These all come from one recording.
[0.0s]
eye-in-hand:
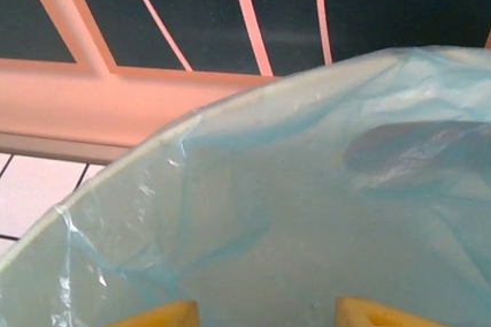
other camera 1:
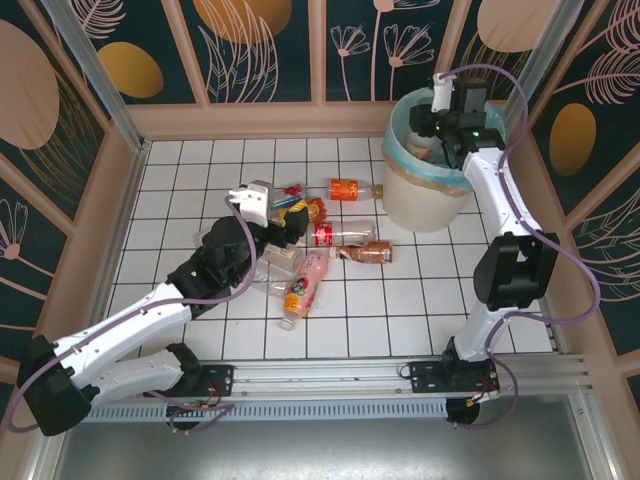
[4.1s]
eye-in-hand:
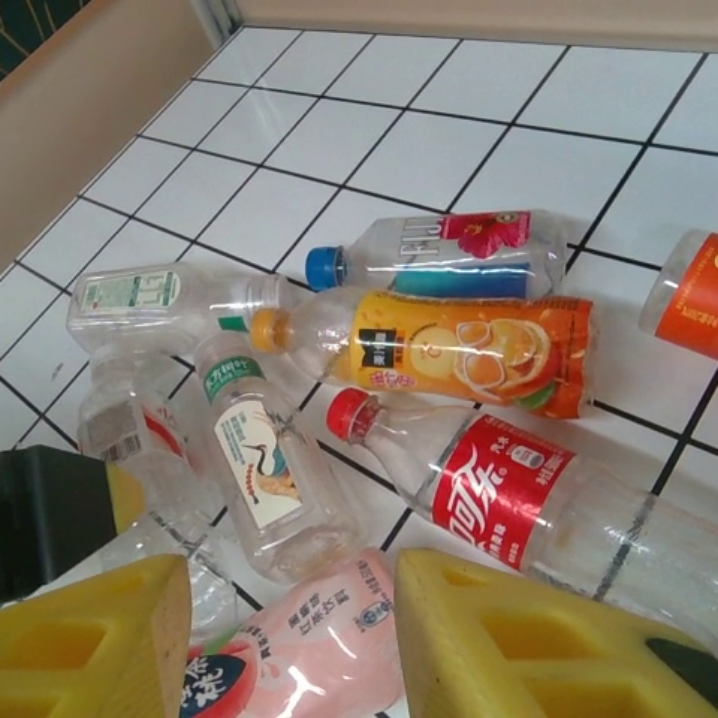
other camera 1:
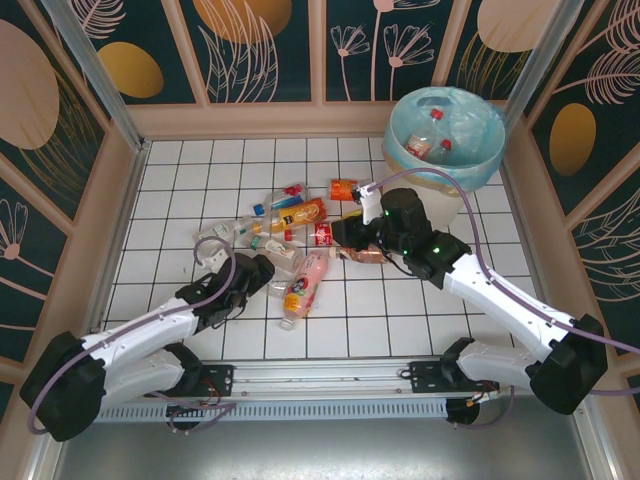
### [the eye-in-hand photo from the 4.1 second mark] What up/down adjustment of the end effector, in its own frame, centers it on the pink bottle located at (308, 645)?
15 centimetres down

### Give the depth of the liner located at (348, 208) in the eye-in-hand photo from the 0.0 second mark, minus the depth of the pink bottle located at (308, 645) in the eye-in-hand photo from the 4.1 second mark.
-9 centimetres

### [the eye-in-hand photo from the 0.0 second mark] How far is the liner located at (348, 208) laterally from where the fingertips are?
3 centimetres to the right

